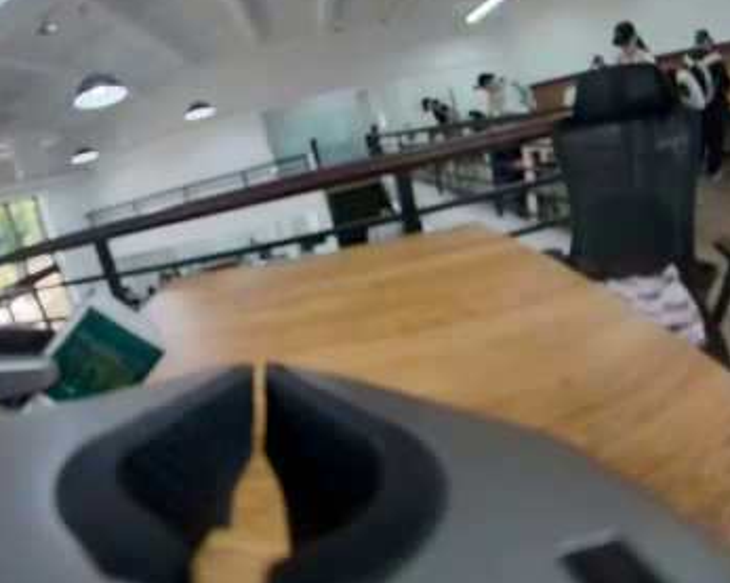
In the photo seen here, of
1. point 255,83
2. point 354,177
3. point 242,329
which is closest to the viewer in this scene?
point 242,329

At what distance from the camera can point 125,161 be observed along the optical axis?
5.095 meters

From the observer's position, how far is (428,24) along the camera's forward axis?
5.219 m

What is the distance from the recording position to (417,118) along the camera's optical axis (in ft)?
19.710

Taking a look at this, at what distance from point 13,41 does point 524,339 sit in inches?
204.74

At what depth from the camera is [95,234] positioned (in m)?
0.971

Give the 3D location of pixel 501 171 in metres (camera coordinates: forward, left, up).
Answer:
(2.925, -1.342, 1.055)

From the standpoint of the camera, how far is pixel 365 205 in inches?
211.85

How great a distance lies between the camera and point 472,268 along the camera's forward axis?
713 mm

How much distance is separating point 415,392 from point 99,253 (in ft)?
4.303

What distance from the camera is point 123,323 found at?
22.0 cm

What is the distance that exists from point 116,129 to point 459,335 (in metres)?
7.529

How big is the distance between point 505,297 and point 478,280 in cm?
8.3

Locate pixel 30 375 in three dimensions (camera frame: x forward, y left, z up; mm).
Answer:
(161, 242, -85)

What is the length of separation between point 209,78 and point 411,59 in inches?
165.41

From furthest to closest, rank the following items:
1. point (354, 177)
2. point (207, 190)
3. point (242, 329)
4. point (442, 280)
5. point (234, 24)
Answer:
point (207, 190)
point (234, 24)
point (354, 177)
point (442, 280)
point (242, 329)

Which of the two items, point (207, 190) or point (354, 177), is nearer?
point (354, 177)

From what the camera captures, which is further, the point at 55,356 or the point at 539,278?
the point at 539,278

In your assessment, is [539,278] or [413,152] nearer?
[539,278]

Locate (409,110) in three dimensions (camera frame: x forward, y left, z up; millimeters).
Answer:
(5915, -1071, 3552)

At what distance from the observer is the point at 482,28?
17.223 ft

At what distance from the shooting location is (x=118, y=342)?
0.717ft

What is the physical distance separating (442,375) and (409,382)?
0.045 metres
